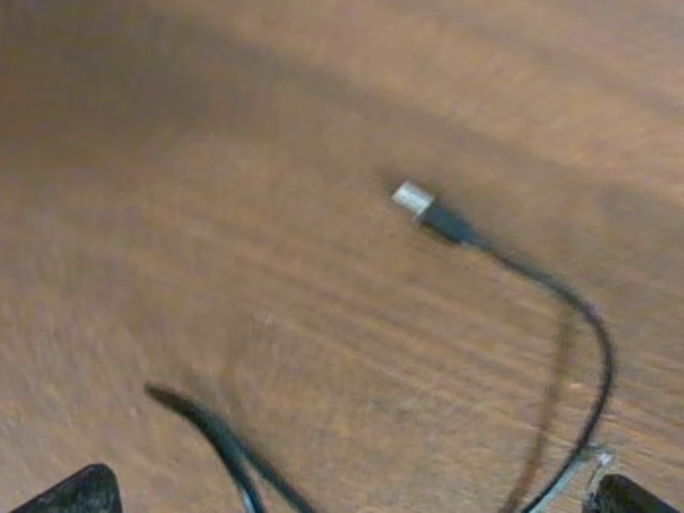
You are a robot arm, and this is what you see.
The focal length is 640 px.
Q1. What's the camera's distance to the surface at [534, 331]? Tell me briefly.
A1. Somewhere near 235 millimeters.

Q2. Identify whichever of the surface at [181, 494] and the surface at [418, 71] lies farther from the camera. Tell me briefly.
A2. The surface at [418, 71], by depth.

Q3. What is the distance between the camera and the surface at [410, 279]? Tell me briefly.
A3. 236 millimeters from the camera.

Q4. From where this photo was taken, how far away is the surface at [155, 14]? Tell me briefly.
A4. The depth is 255 millimeters.

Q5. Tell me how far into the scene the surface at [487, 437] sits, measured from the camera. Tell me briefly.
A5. Its depth is about 224 millimeters.

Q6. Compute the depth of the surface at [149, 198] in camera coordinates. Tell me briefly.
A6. Estimated at 236 millimeters.

